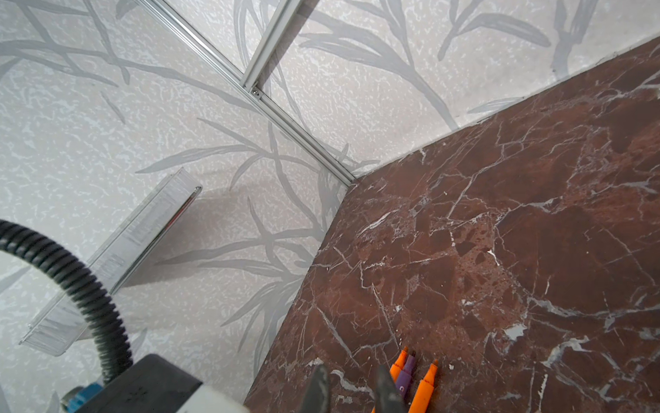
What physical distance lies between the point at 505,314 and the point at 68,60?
90.7 cm

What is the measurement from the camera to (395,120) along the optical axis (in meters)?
0.70

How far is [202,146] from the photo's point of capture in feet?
2.49

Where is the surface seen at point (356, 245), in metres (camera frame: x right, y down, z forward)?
(0.061, 0.082, 0.647)

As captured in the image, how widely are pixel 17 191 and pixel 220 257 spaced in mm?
378

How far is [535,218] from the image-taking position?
33.7cm

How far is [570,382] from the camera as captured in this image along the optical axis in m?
0.23

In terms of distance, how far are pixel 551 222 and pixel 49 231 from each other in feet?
2.73

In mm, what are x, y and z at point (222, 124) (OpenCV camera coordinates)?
(-279, -202, 794)

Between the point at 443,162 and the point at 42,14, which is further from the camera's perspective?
the point at 42,14

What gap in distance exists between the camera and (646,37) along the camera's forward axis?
367 millimetres

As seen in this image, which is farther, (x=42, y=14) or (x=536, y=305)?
(x=42, y=14)

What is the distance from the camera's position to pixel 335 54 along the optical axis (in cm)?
63.6

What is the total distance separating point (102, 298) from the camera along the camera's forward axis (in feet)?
0.42

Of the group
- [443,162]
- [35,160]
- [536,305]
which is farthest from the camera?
[35,160]

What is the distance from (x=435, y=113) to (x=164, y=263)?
67.4cm

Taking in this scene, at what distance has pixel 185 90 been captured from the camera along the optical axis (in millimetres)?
761

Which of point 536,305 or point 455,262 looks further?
point 455,262

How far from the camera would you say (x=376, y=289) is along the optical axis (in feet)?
1.64

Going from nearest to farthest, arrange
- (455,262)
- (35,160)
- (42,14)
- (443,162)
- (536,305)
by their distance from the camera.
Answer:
(536,305) < (455,262) < (443,162) < (35,160) < (42,14)

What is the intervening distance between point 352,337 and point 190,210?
0.48 meters

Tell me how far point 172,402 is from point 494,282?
0.34 meters

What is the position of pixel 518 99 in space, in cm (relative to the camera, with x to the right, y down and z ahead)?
(33.5, -17.8, 50.3)
